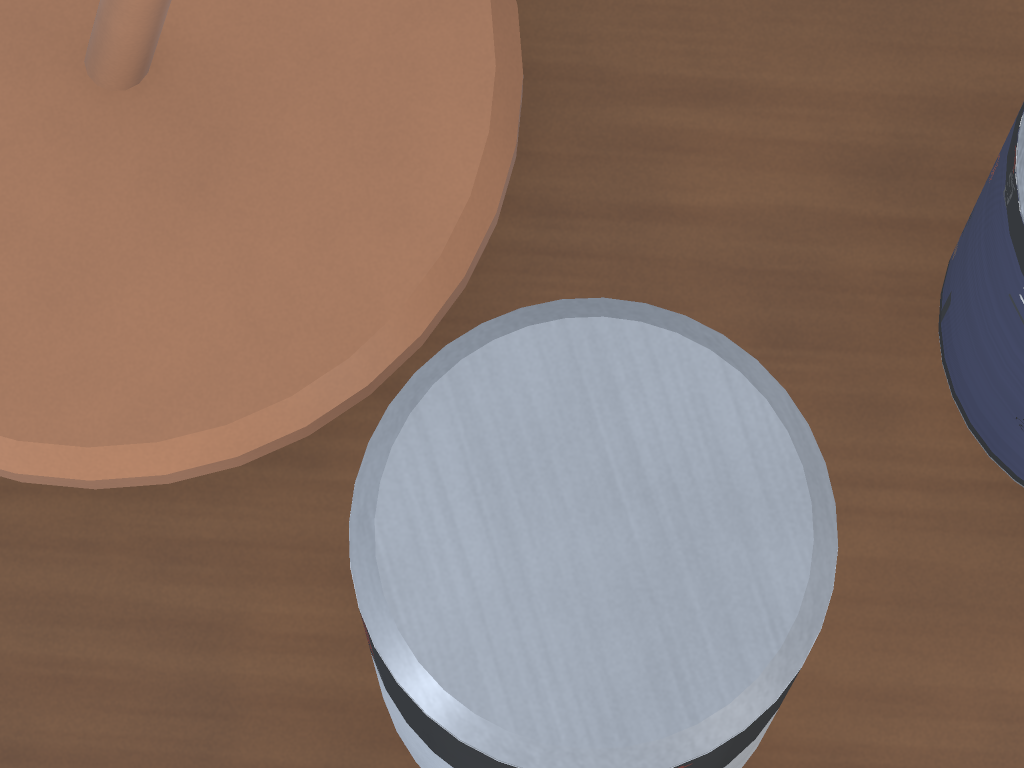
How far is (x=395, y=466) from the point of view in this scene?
20.56 inches

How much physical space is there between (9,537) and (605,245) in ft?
0.401

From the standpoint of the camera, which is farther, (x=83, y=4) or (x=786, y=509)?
(x=83, y=4)

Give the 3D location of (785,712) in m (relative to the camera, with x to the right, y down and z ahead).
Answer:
(0.049, 0.059, 0.624)

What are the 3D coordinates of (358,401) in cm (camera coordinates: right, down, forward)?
(-2.8, 0.3, 63.1)

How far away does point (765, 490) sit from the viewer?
521 mm

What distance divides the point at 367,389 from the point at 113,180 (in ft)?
0.196

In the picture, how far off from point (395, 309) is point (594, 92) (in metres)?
0.062

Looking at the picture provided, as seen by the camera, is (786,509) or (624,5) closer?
(786,509)

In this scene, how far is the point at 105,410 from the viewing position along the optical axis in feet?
2.029

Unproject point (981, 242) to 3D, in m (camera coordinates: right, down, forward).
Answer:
(0.078, -0.024, 0.576)

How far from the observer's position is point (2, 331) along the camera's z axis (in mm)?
622

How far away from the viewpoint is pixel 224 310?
62.3 cm

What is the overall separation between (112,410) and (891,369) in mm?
143

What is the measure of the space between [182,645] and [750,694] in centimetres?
14.7

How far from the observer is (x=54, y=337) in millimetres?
621

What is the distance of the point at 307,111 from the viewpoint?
2.070 feet

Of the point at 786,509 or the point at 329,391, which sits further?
the point at 329,391

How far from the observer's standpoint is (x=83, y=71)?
2.076 feet

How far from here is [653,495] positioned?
52.1cm
